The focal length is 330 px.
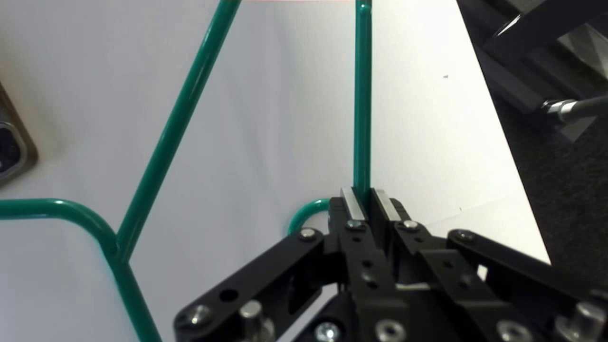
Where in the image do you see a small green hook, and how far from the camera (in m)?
(304, 216), 0.244 m

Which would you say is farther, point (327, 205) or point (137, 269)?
point (137, 269)

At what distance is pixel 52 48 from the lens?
0.866 feet

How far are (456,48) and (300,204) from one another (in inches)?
6.28

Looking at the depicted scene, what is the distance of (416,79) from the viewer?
235 mm

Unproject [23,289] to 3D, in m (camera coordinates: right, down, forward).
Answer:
(-0.233, 0.100, 0.276)

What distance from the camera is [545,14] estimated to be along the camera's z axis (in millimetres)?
640

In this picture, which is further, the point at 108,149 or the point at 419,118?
the point at 108,149

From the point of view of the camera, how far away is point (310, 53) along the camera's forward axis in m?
0.24

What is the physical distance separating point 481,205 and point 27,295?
1.222 ft

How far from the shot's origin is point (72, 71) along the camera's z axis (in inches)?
10.35

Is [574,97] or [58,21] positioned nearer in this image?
[58,21]

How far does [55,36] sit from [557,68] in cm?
99.3

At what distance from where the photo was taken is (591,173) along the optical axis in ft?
3.01

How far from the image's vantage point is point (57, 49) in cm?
26.4

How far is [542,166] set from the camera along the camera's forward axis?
0.93m

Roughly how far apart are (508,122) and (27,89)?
1065 millimetres

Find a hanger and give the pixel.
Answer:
[362, 104]

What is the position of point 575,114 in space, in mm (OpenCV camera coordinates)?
(640, -129, 753)
